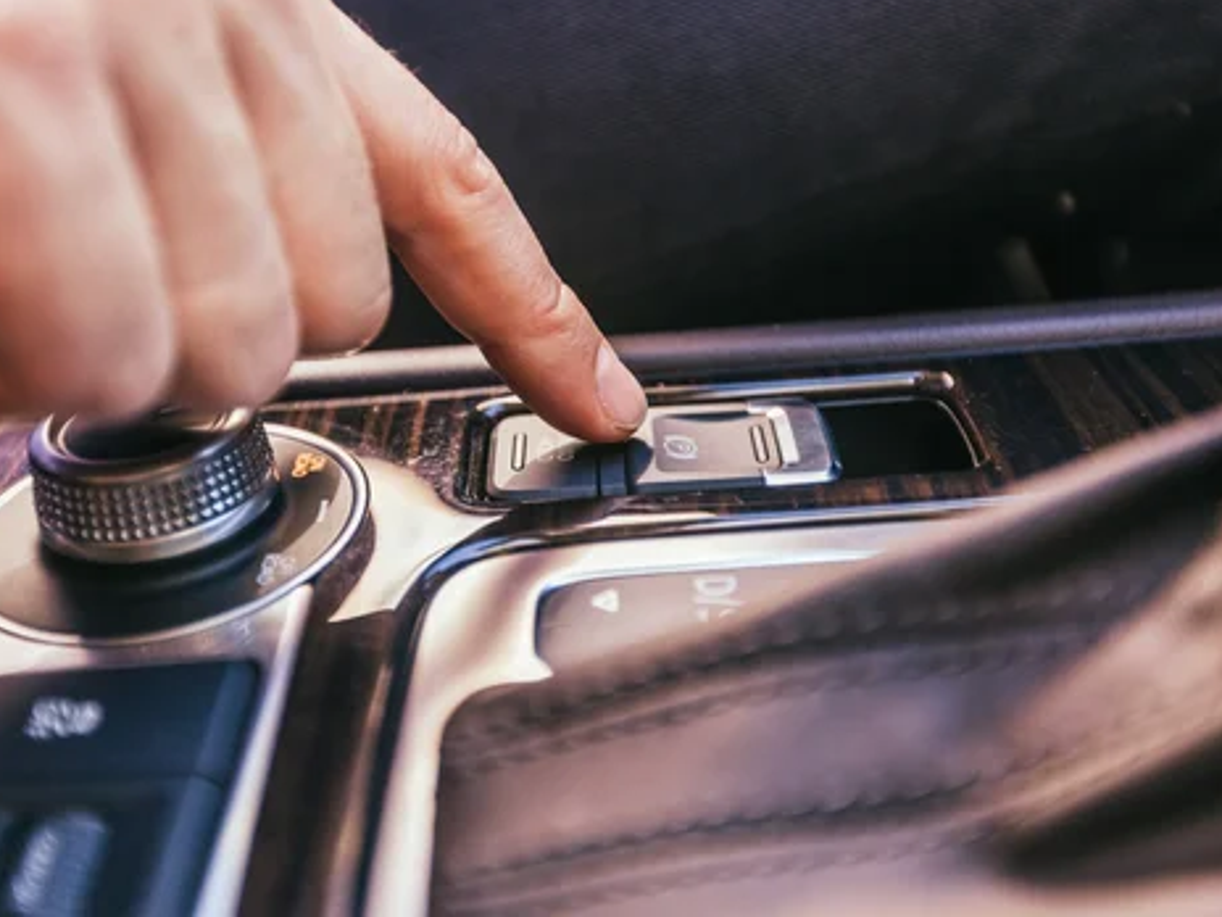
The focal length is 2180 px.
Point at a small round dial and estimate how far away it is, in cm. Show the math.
Pixel: (151, 483)
Edges: (35, 496), (275, 472)
Size in pixels = √((275 - 35)² + (496 - 472)²) = 241 px
Actual size ≈ 4.4 cm
Depth = focal length · actual size / size in pixels = 2180 · 4.4 / 241 = 39.8 cm
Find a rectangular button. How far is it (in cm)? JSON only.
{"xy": [82, 728], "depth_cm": 36.1}
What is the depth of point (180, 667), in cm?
37.2
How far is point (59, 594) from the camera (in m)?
0.39
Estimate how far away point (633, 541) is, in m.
0.40
